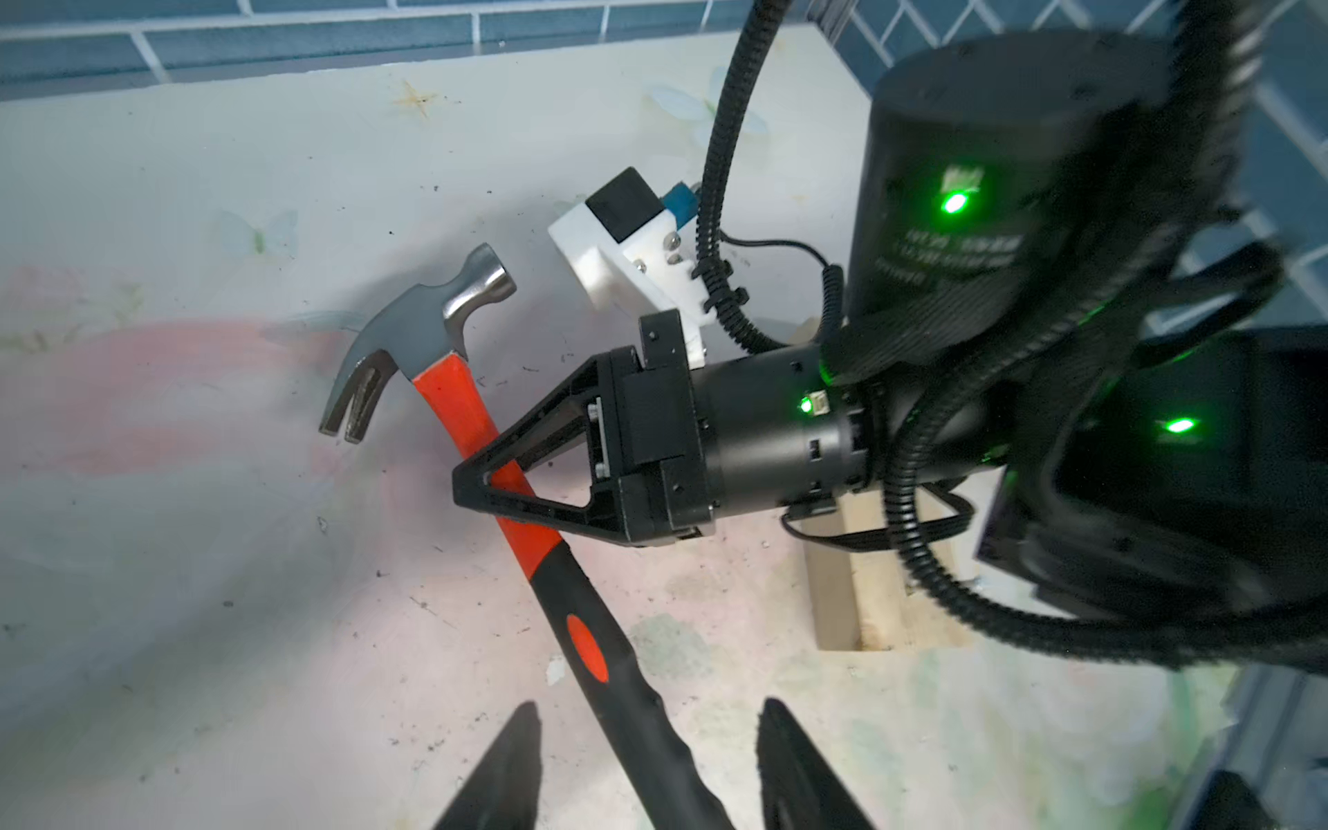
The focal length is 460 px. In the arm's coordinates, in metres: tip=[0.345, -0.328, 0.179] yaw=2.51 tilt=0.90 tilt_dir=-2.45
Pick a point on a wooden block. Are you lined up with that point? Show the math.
Wooden block: pixel (869, 615)
Spot straight below the gripper: (554, 676)
Error right in the picture ≈ 0.168 m
Error up in the picture ≈ 0.028 m
Picture right, in the arm's axes = (cos(yaw), sin(yaw)) = (cos(2.51), sin(2.51)) = (-0.807, 0.590)
Picture up, in the arm's axes = (-sin(yaw), cos(yaw)) = (-0.590, -0.807)
Move = error right × picture right + error up × picture up = 0.168 × (-0.807, 0.590) + 0.028 × (-0.590, -0.807) = (-0.152, 0.077) m
Goal = tip + move = (0.345, -0.328) + (-0.152, 0.077) = (0.193, -0.251) m
Length of the move = √((-0.152)² + 0.077²) = 0.170 m
Lined up (within 0.02 m)? 0.170 ≥ 0.02, so no
